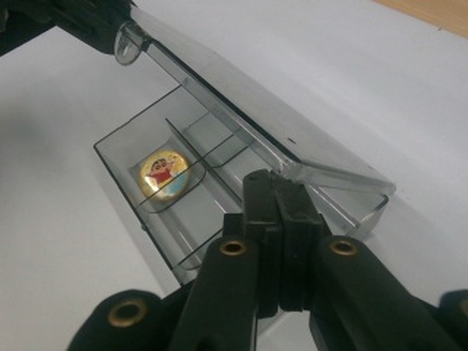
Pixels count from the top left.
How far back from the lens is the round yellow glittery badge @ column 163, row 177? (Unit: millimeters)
approx. 263 mm
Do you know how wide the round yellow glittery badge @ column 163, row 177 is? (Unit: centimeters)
approx. 4.2 cm
